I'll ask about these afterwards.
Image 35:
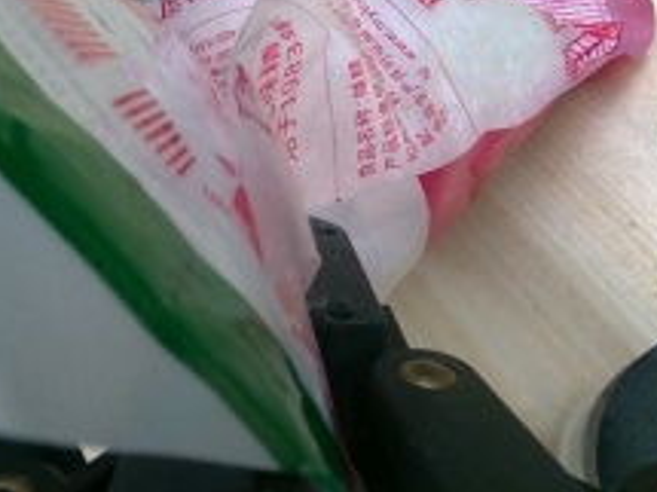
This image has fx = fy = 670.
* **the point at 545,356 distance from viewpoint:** 16.8 cm.
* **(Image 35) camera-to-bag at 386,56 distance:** 13.0 cm.
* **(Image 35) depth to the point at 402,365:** 7.8 cm.
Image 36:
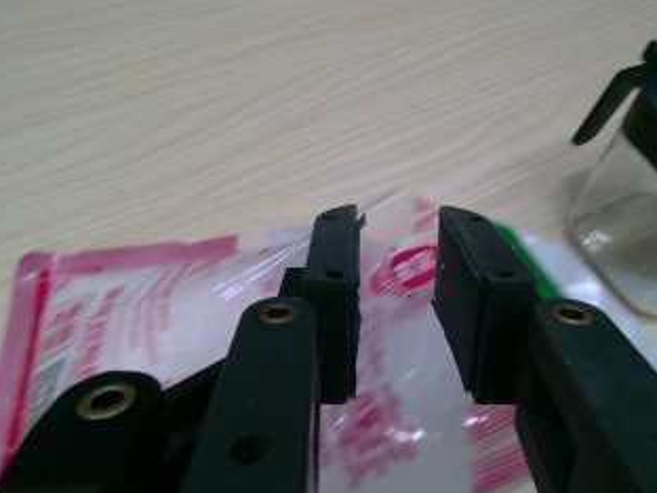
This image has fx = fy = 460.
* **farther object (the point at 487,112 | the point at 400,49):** The point at 400,49.
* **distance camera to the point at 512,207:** 24.6 cm.
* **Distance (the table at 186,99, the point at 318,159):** 10.4 cm.
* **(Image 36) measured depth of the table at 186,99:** 30.8 cm.
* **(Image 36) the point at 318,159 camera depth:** 27.2 cm.
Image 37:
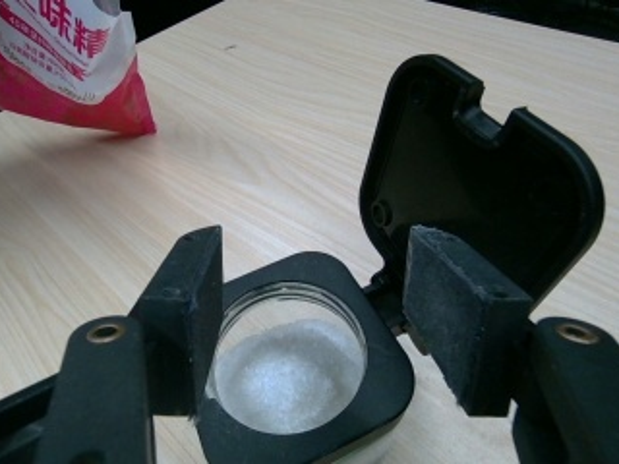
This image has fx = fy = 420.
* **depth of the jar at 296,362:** 16.7 cm.
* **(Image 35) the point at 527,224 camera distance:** 17.7 cm.
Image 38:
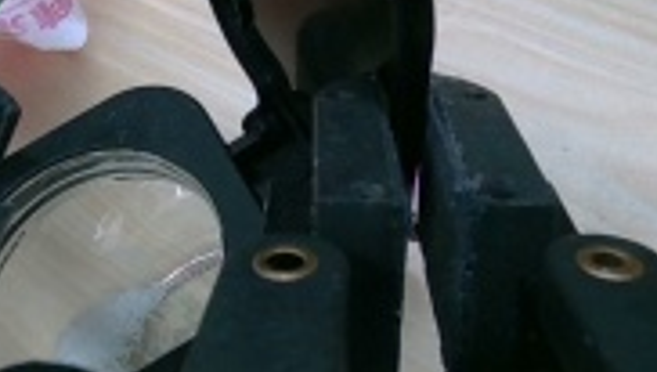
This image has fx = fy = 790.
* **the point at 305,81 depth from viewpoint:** 12.9 cm.
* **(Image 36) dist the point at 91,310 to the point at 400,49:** 27.6 cm.
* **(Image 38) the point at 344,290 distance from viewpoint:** 6.7 cm.
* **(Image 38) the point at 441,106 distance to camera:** 9.4 cm.
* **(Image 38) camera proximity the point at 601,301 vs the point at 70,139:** The point at 601,301.
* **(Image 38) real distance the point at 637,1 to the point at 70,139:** 18.9 cm.
